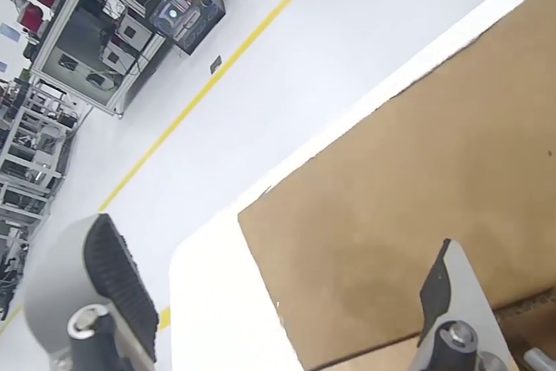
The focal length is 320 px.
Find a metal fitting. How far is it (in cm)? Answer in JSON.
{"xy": [79, 328], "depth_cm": 7.7}
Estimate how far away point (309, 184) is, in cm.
21.0
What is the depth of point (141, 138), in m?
2.71
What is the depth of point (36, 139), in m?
4.17
